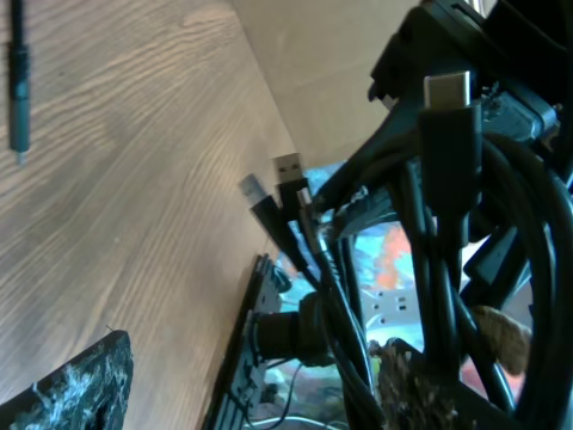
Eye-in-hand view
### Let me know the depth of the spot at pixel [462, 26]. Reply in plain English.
In this image, the depth of the spot at pixel [462, 26] is roughly 15.9cm.

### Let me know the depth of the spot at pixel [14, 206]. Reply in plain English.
In this image, the depth of the spot at pixel [14, 206] is roughly 29.2cm.

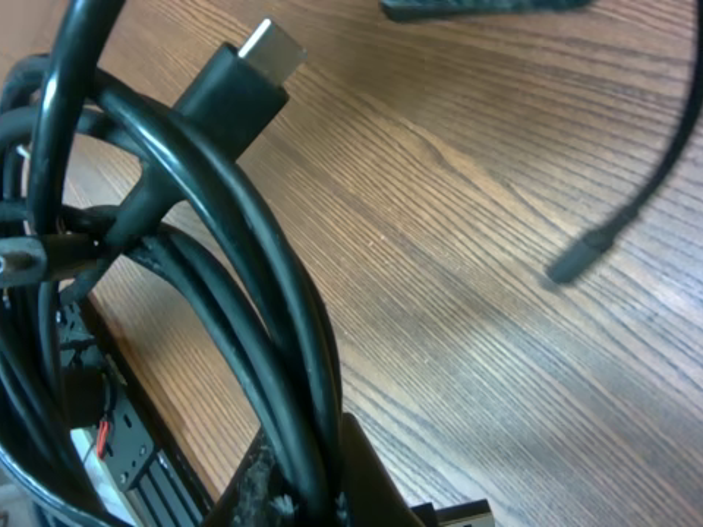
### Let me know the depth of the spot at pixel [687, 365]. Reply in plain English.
In this image, the depth of the spot at pixel [687, 365] is roughly 26.9cm.

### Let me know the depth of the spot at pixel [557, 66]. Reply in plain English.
In this image, the depth of the spot at pixel [557, 66] is roughly 32.3cm.

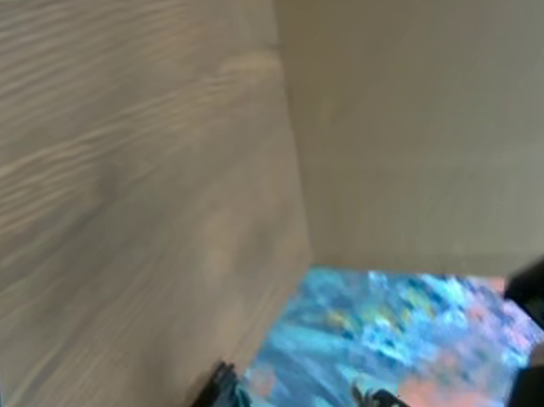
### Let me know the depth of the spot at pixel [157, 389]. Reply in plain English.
In this image, the depth of the spot at pixel [157, 389] is roughly 58.6cm.

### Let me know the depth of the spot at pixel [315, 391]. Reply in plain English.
In this image, the depth of the spot at pixel [315, 391] is roughly 127.8cm.

